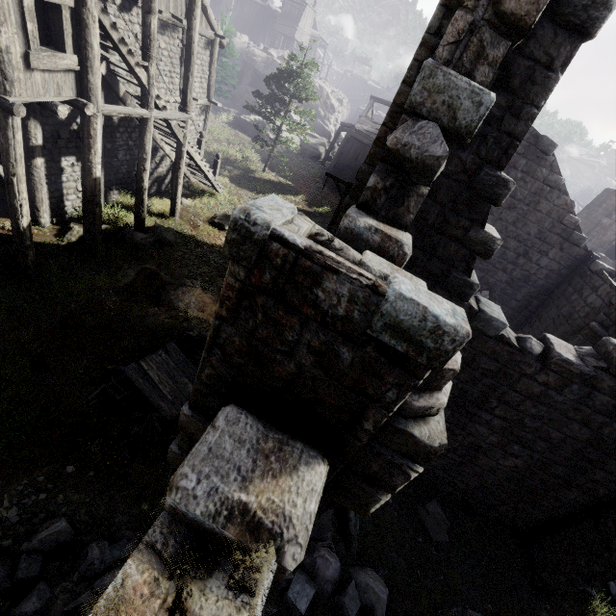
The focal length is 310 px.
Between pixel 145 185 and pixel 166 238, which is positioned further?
pixel 166 238

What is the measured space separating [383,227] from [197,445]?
8.46 ft

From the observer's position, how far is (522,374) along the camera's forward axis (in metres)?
7.16

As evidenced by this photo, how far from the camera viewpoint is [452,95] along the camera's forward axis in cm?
296

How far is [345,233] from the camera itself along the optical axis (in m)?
3.08

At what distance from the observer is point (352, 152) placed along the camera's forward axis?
29141 millimetres

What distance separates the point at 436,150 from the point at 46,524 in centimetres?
892

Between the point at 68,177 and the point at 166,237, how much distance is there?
3.91 meters

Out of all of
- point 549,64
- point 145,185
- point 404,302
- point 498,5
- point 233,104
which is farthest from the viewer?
point 233,104

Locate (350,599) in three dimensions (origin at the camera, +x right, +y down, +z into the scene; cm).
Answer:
(93, 634, 670)

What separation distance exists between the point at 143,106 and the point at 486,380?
13.9 m

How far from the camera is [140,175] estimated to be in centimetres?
1212

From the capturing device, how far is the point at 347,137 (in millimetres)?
28500

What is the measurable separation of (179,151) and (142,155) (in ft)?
7.68

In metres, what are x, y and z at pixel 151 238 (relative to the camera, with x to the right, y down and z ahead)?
(-6.77, -3.02, 13.33)

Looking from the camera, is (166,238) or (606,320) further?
(166,238)

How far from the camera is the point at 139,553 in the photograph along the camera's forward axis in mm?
1328

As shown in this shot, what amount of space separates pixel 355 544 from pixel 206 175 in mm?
17213

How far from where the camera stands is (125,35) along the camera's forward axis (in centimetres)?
1131

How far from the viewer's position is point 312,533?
7.77 meters

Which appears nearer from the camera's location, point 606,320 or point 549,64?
point 549,64

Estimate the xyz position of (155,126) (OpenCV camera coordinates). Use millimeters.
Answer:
(-6888, -8192, 13906)

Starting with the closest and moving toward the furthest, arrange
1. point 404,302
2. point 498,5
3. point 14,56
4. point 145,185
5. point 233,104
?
point 404,302 < point 498,5 < point 14,56 < point 145,185 < point 233,104
